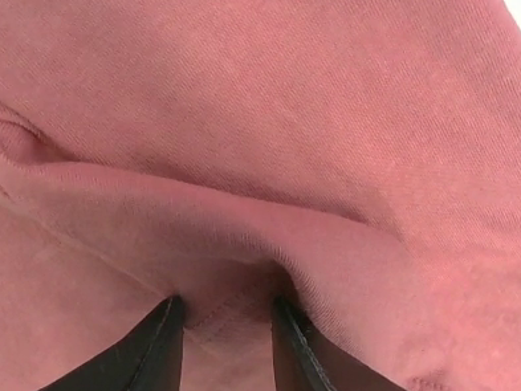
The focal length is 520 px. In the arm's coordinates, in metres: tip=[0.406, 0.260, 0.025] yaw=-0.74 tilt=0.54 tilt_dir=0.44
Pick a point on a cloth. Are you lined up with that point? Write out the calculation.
Cloth: at (65, 122)
Where the gripper would land: (221, 300)
Error right in the picture ~ -0.039 m
Error up in the picture ~ 0.053 m
Picture right, in the arm's axes = (cos(yaw), sin(yaw)) = (cos(-0.74), sin(-0.74)) = (0.738, -0.674)
Picture up, in the arm's axes = (-sin(yaw), cos(yaw)) = (0.674, 0.738)
Move = error right * picture right + error up * picture up = -0.039 * (0.738, -0.674) + 0.053 * (0.674, 0.738) = (0.007, 0.065) m
Goal = tip + move = (0.406, 0.260) + (0.007, 0.065) = (0.413, 0.325) m
Length of the move = sqrt(0.007**2 + 0.065**2) = 0.065 m
Lined up (within 0.02 m)? 0.065 >= 0.02, so no
